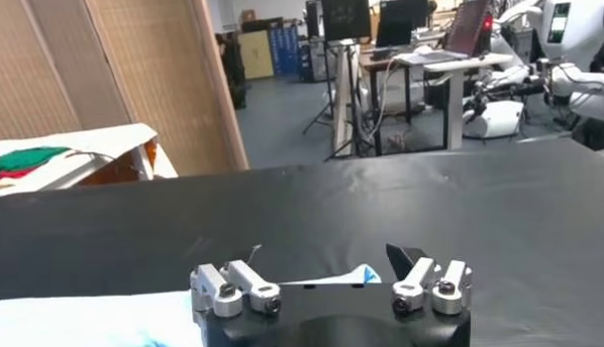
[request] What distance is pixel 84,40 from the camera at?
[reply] 1.73 meters
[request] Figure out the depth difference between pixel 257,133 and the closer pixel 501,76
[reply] 2.07 meters
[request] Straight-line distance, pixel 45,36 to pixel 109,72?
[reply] 0.54 meters
